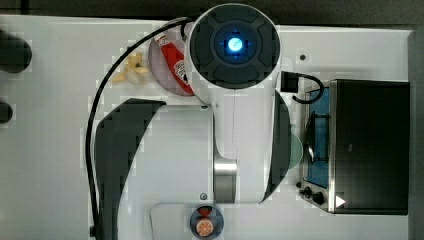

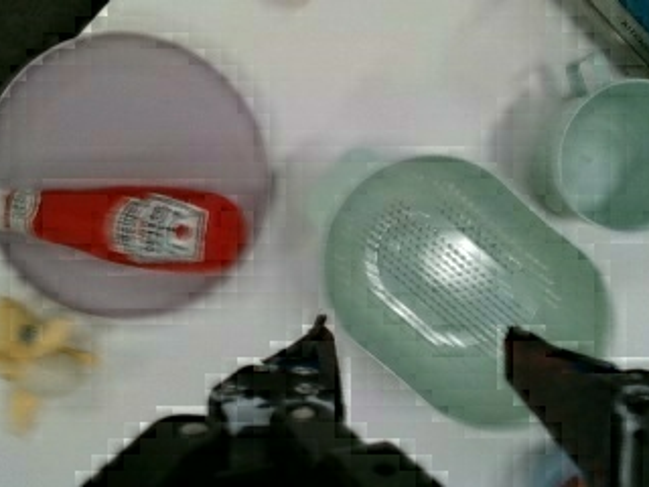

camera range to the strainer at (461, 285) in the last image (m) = 0.536
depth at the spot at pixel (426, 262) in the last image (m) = 0.535
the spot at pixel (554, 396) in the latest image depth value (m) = 0.157
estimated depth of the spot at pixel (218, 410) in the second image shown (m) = 0.118
